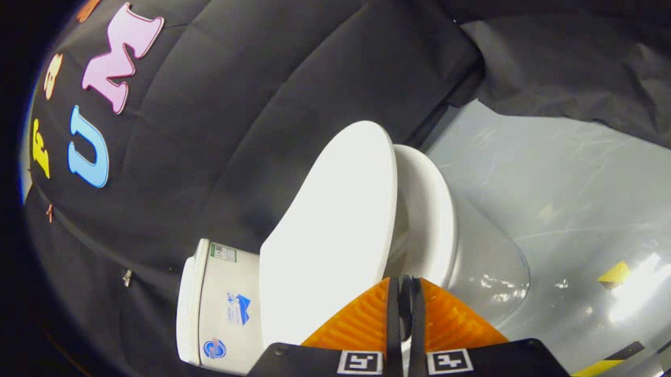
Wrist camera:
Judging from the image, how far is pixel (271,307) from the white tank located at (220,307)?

12.7 centimetres

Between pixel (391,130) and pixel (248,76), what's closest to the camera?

Pixel (248,76)

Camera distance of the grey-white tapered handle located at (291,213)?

Grey-white tapered handle not found

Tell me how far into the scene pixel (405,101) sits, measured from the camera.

74.8 centimetres

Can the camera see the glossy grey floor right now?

Yes

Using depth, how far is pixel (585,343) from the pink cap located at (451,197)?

Not in the image

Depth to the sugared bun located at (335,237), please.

Not in this picture

